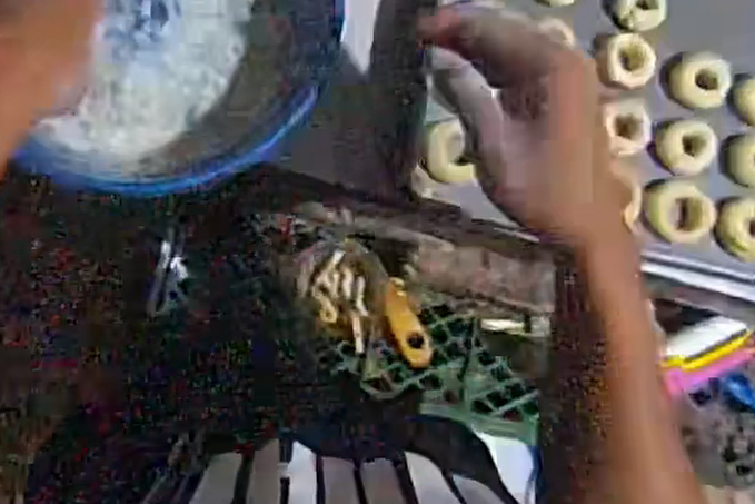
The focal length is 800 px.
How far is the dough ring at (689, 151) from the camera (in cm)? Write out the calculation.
Edge pixels: (651, 147), (718, 147)
Real size ≈ 5.0 cm
Size in the image = 718 − 651 = 67 px
Distance from the camera = focal length × real size ÷ size in the image = 800 × 5.0 ÷ 67 = 59.7 cm
